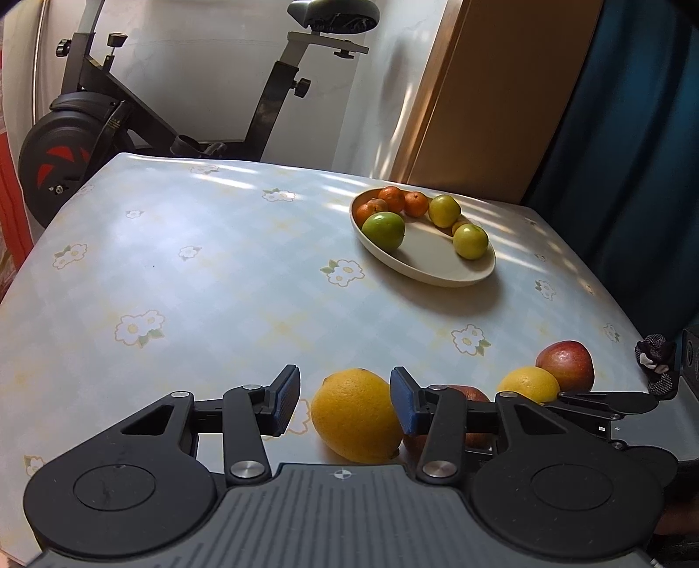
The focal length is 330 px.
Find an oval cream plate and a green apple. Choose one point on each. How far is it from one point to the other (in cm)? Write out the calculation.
Oval cream plate: pixel (426, 257), depth ≈ 38.8 cm
Green apple: pixel (384, 227), depth ≈ 34.9 cm
Gap across the image ≈ 6.2 cm
Depth gap = 38.8 - 34.9 = 3.9 cm
Total distance = sqrt(gap across the image^2 + depth gap^2) = sqrt(6.2^2 + 3.9^2) = 7.3 cm
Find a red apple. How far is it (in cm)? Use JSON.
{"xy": [566, 359], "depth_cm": 25.3}
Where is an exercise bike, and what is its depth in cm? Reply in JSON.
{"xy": [91, 119], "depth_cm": 57.1}
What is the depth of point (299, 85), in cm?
69.7
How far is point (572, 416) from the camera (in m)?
0.171
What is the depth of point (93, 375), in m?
0.192
